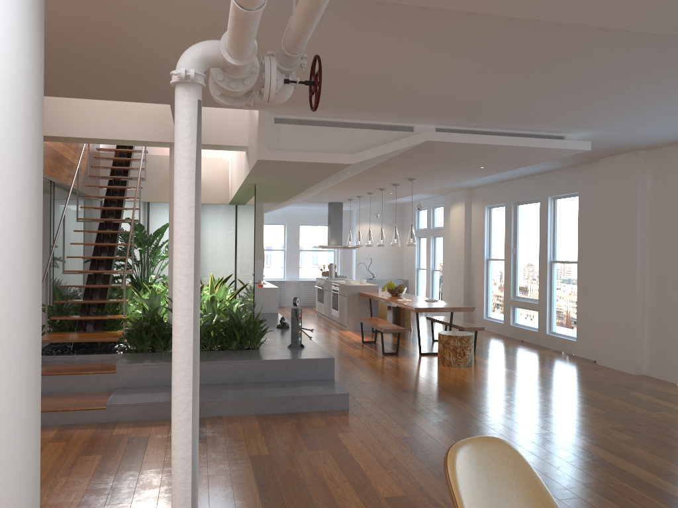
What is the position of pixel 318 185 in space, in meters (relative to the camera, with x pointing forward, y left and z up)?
(7.79, 0.27, 0.91)

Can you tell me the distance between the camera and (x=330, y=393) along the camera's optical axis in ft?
17.5

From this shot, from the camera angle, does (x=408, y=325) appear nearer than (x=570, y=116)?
No

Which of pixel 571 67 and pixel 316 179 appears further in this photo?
pixel 316 179

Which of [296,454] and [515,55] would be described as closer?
[515,55]

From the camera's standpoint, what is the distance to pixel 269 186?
24.7 feet

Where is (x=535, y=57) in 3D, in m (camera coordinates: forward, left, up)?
(3.75, -1.25, 1.25)

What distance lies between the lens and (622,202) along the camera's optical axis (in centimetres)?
731

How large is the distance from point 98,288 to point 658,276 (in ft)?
21.6

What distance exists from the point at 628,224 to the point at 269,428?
5.11 m

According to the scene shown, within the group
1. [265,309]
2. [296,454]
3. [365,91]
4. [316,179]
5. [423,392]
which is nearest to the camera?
[296,454]

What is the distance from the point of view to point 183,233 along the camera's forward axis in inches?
91.1

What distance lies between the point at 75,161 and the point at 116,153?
130 centimetres

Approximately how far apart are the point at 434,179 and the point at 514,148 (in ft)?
8.81

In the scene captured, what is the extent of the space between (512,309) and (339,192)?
3.70m

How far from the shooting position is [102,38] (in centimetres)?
349

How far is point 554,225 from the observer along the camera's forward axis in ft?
29.8

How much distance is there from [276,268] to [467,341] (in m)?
8.60

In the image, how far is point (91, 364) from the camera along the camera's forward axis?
575 cm

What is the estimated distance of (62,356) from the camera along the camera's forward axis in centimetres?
589

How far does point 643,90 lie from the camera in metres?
4.48

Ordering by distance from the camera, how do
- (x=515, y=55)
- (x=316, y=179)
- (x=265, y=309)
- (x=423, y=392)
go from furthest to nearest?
(x=265, y=309) → (x=316, y=179) → (x=423, y=392) → (x=515, y=55)

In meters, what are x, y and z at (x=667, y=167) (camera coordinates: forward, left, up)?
(6.78, -3.79, 1.00)
